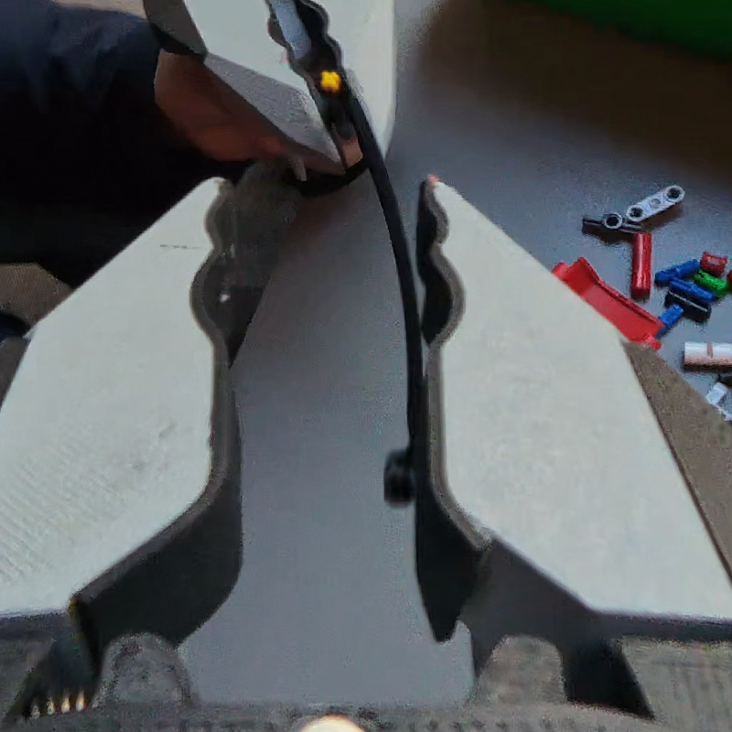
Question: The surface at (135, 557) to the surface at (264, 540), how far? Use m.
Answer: around 0.251 m

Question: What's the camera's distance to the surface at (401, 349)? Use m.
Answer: around 0.319 m

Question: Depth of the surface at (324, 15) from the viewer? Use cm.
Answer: around 21.3 cm

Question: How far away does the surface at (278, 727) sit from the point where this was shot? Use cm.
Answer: around 5.6 cm

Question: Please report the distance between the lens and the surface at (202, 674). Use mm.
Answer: around 306 mm

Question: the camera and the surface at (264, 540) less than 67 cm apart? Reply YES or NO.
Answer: YES

